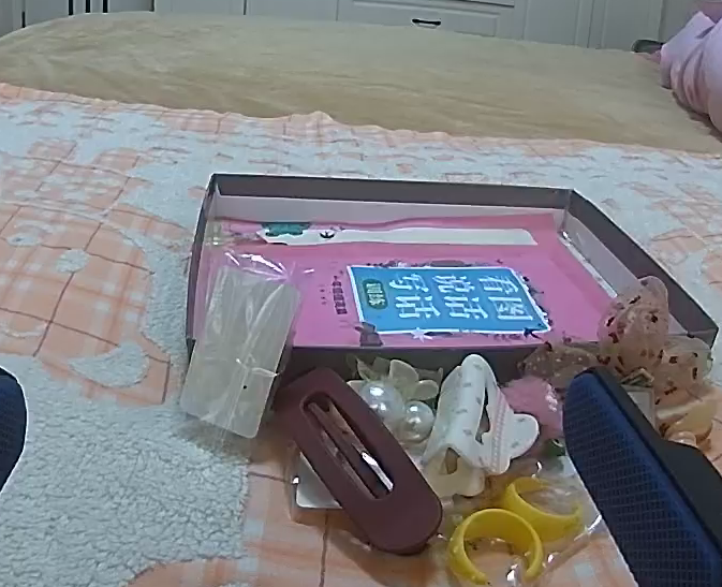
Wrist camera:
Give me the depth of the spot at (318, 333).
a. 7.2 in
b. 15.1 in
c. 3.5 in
b. 15.1 in
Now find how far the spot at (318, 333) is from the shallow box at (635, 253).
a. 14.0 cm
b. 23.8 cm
b. 23.8 cm
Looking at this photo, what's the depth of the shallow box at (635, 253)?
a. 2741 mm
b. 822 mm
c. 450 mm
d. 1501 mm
c. 450 mm
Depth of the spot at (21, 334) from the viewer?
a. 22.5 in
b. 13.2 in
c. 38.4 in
b. 13.2 in
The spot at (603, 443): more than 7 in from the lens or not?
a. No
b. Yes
a. No
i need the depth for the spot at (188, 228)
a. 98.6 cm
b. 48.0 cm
b. 48.0 cm
